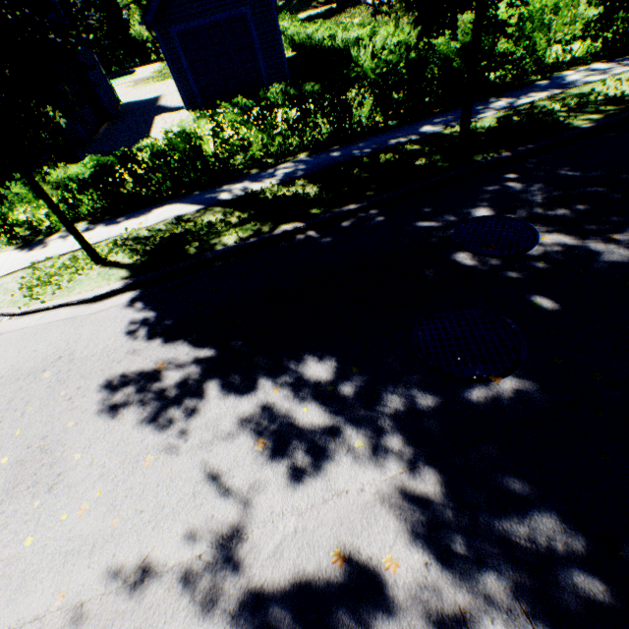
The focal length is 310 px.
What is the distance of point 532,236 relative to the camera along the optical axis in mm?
4574

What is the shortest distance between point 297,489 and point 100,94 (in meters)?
22.4

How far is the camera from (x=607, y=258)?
13.1 feet

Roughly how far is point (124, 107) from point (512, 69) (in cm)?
2239

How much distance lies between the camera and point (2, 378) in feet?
15.1

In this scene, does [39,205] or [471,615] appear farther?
[39,205]

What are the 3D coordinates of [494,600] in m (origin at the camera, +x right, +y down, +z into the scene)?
(1.22, 1.94, 2.13)

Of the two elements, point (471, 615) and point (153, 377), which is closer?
point (471, 615)

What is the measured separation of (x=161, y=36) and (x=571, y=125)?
15590mm

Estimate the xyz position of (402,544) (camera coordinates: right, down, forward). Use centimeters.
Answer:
(68, 178, 243)

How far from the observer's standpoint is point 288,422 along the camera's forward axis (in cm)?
331

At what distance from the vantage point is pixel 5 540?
9.96 ft

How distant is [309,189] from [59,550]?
21.8 ft

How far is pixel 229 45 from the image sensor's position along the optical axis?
14.1m

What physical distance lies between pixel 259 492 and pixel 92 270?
5.62 metres

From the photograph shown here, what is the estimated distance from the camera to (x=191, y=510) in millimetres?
2895

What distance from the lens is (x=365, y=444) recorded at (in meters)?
3.00

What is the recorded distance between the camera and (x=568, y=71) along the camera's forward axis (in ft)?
28.8

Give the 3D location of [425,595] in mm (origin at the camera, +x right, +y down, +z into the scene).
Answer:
(779, 1978, 2217)

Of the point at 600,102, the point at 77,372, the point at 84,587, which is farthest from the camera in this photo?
the point at 600,102

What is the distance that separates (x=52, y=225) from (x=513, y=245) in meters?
9.86

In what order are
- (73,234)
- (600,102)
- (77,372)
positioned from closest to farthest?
(77,372) < (73,234) < (600,102)

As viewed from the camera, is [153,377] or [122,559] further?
[153,377]
